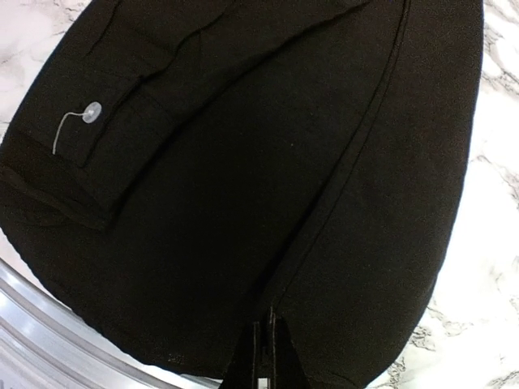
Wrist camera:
Which way along the image's horizontal axis does the buttoned cuff at 92,112 need to go to meet the cloth at 244,203? Reply with left or right. Answer: Right
The buttoned cuff at 92,112 is the goal: which vertical direction on screen gets the cloth at 244,203 there? Answer: Up
